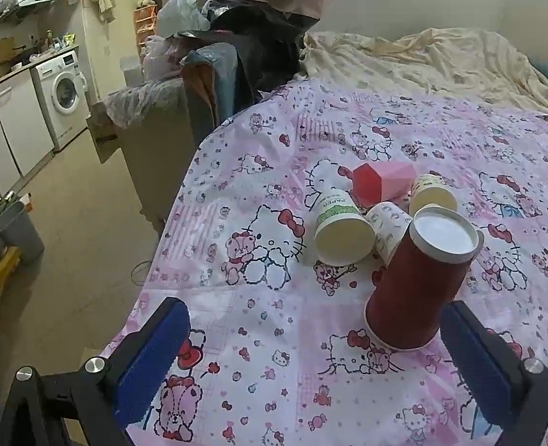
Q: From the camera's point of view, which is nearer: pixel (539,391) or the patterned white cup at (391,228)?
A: pixel (539,391)
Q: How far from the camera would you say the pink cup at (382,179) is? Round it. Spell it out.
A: forty centimetres
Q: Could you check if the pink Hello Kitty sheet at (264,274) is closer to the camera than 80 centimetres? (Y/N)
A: Y
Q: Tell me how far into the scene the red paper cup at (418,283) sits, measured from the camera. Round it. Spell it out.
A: twenty-one centimetres
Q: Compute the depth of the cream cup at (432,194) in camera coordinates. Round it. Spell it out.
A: thirty-six centimetres
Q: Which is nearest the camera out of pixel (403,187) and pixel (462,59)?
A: pixel (403,187)
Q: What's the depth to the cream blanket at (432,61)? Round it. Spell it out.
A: one hundred fifteen centimetres
